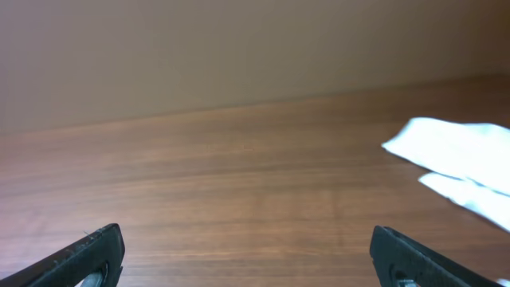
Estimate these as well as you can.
the white fabric at x=463, y=151 lateral side = right
TCP to the white fabric at x=463, y=151 along tool axis (m) = 0.266
